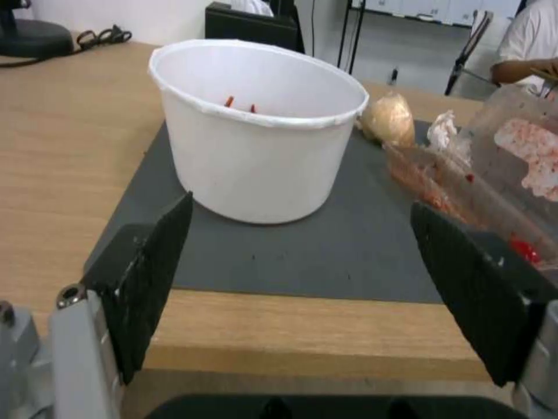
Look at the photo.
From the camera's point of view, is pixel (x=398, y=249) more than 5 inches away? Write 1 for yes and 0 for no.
1
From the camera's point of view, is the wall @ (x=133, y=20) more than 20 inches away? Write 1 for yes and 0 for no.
1
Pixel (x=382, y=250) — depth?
~11.1 inches.
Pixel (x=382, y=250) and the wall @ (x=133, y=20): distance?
~29.2 inches.
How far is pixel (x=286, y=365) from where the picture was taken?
~7.9 inches.
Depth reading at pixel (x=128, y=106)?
~16.8 inches.
